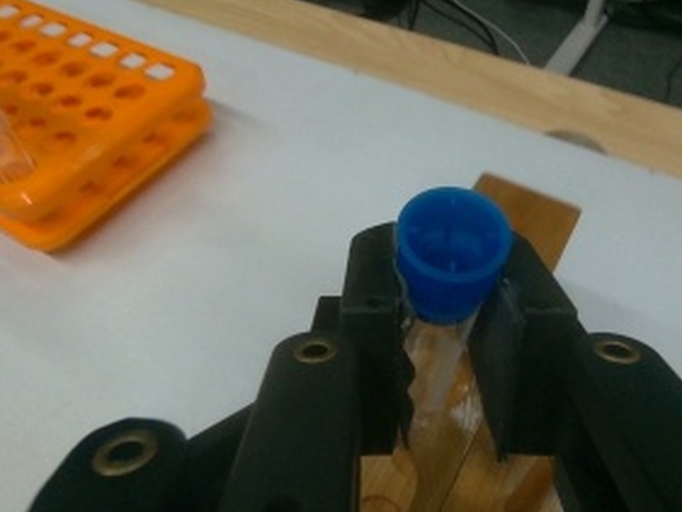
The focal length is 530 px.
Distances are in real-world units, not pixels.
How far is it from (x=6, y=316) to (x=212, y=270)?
0.10 m

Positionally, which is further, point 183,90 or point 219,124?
point 219,124

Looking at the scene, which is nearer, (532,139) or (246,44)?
(532,139)

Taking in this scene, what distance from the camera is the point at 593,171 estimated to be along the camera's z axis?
29.1 cm

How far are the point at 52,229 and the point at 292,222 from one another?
4.49 inches

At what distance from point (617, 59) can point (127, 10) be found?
1411mm

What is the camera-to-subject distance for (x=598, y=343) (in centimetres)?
6.9

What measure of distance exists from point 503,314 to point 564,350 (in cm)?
1.0

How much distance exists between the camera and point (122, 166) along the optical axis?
0.28 m

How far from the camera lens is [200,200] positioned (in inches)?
11.70

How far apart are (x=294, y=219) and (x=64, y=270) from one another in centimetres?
11.7

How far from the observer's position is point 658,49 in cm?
142.4

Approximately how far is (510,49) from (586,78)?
23.9cm

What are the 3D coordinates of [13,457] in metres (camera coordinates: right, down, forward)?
(-0.127, 0.079, 0.218)

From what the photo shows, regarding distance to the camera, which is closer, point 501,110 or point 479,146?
point 479,146

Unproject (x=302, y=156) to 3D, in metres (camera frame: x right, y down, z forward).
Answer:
(-0.022, -0.059, 0.314)

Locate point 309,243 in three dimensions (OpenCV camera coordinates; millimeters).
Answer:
(-15, -6, 273)

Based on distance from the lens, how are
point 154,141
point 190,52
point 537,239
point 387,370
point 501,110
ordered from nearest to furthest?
point 387,370
point 537,239
point 154,141
point 501,110
point 190,52

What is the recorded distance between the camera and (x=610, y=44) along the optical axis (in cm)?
145.3

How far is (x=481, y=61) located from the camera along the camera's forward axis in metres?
0.40

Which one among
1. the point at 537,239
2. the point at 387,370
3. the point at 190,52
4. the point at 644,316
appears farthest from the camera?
the point at 190,52

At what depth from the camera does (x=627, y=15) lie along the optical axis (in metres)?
1.54

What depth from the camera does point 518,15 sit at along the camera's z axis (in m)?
1.59
